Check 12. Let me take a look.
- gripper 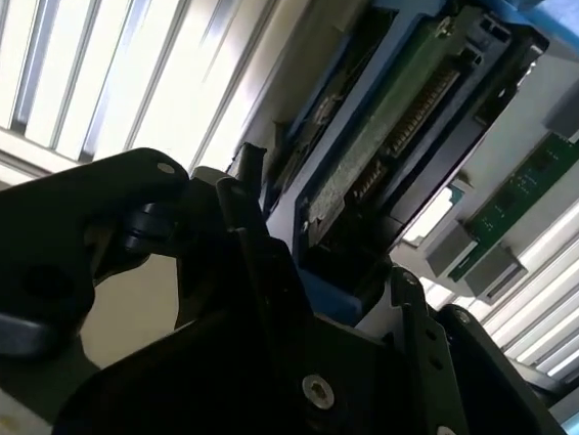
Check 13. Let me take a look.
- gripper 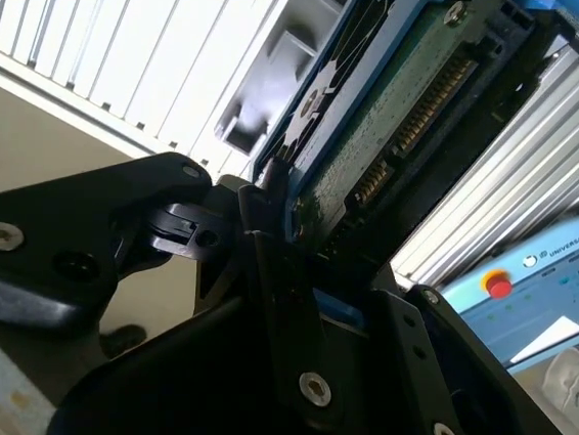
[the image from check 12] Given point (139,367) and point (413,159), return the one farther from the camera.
point (413,159)
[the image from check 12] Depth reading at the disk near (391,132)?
3.7 inches
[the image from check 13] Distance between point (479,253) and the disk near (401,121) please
20.3 inches
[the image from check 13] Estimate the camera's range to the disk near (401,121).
3.7 inches
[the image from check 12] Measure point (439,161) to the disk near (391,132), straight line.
0.5 inches
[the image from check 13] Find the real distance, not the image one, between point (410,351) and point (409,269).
19.6 inches
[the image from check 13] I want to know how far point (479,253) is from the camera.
21.6 inches
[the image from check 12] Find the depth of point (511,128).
9.3 inches
